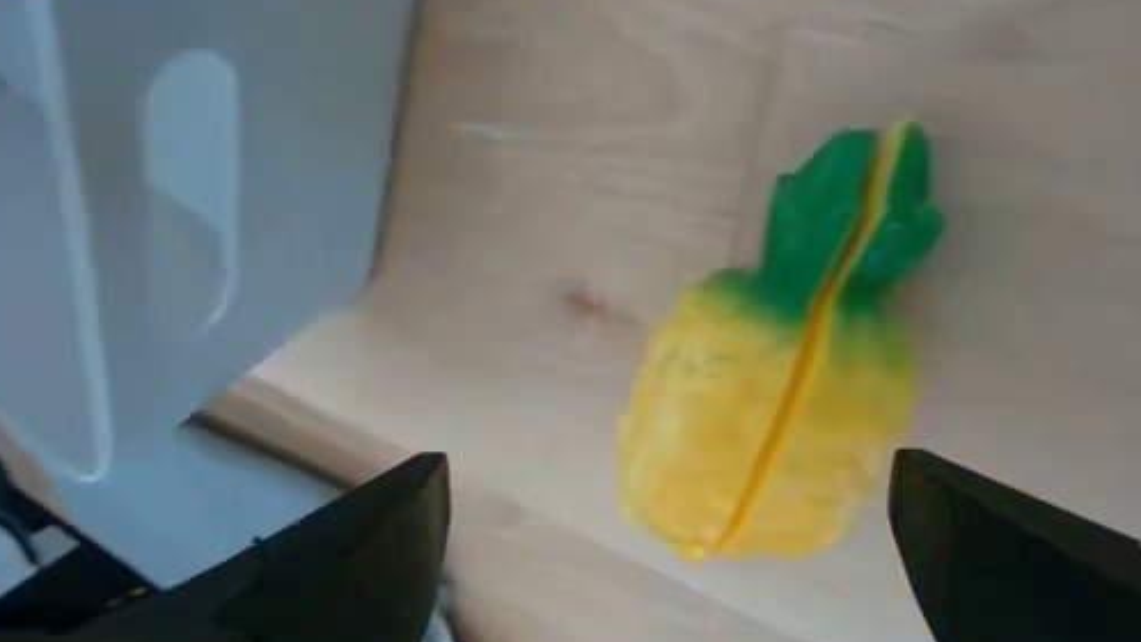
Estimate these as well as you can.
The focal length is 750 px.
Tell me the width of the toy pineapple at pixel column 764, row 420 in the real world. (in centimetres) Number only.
4.2

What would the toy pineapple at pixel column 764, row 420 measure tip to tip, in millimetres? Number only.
81

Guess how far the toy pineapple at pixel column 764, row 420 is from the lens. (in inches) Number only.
4.8

